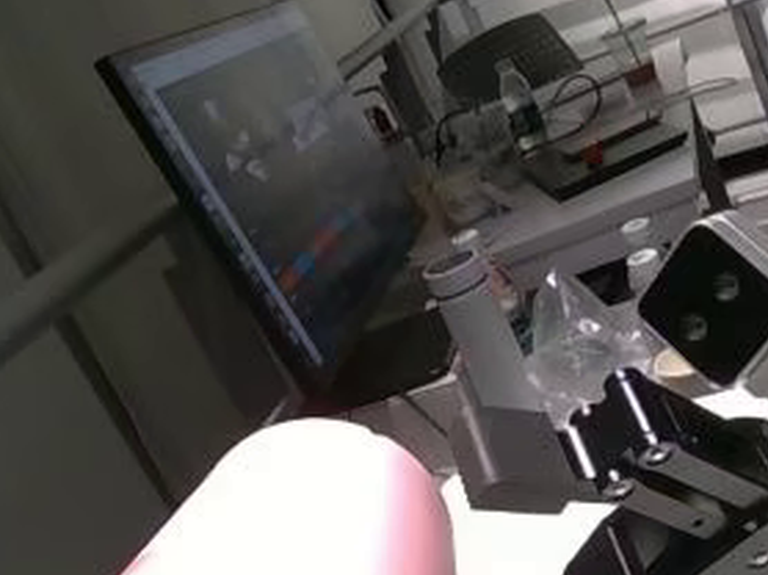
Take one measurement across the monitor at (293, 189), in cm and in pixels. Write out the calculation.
True size ~ 35.7 cm
Edge pixels: (194, 31), (368, 310)
Size in the image = sqrt((368 - 194)**2 + (310 - 31)**2) = 329 px
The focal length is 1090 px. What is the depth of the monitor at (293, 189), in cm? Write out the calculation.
Depth = focal length * true size / size in the image = 1090 * 35.7 / 329 = 118.3 cm
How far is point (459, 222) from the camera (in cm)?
171.9
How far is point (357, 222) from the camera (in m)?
1.334
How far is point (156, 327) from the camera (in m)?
1.586
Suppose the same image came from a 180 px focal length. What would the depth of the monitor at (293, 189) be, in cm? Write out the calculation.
Depth = focal length * true size / size in the image = 180 * 35.7 / 329 = 19.5 cm
